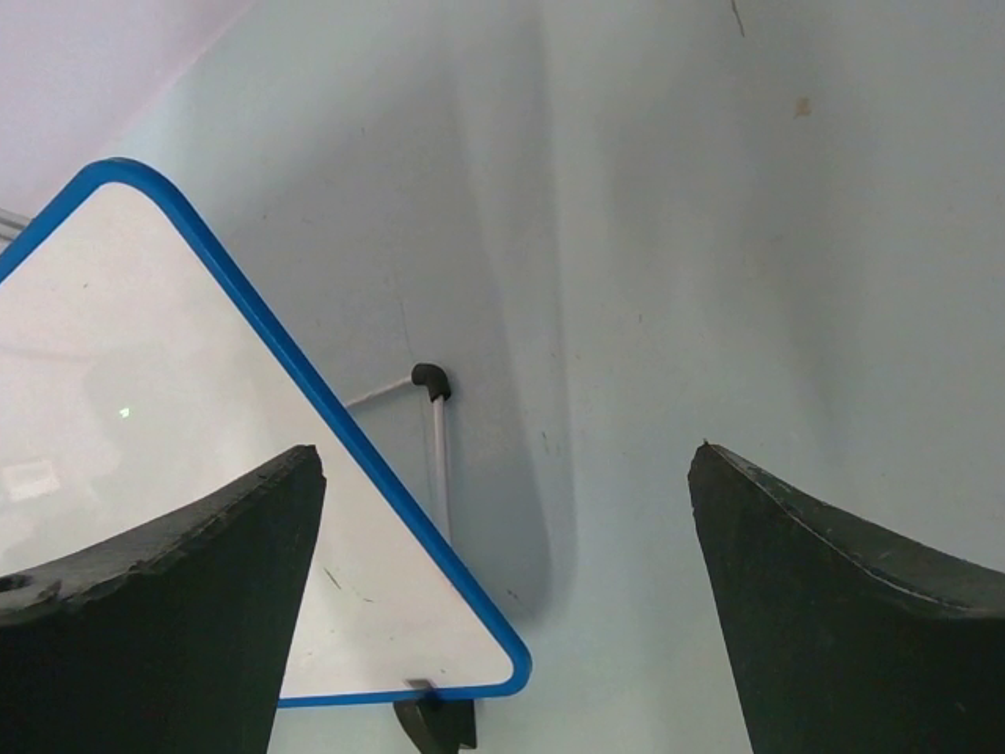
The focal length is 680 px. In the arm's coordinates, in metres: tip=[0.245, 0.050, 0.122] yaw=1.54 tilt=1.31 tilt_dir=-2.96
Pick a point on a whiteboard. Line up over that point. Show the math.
Whiteboard: pixel (109, 380)
Going straight down, the gripper lands at: (703, 515)
Error right in the picture ≈ -0.134 m
Error up in the picture ≈ 0.039 m
Picture right, in the arm's axes = (cos(yaw), sin(yaw)) = (cos(1.54), sin(1.54)) = (0.031, 1.000)
Picture up, in the arm's axes = (-sin(yaw), cos(yaw)) = (-1.000, 0.031)
Move = error right · picture right + error up · picture up = -0.134 · (0.031, 1.000) + 0.039 · (-1.000, 0.031) = (-0.043, -0.133) m
Goal = tip + move = (0.245, 0.050) + (-0.043, -0.133) = (0.202, -0.083) m
Length of the move = √((-0.043)² + (-0.133)²) = 0.140 m
Lined up already (within 0.02 m)? 0.140 ≥ 0.02, so no
